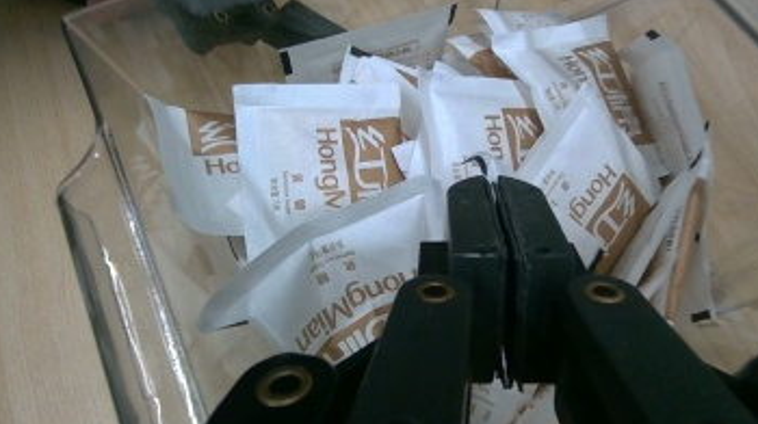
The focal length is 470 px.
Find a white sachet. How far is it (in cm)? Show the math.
Position in the image: (317, 130)
Edge pixels: (241, 171), (392, 161)
Size in pixels = √((392 - 241)² + (171 - 161)²) = 151 px
Physical size ≈ 4.3 cm
Depth = focal length × physical size / size in pixels = 470 × 4.3 / 151 = 13.4 cm
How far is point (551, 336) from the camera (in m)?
0.080
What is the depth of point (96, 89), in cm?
10.4
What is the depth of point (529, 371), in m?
0.080
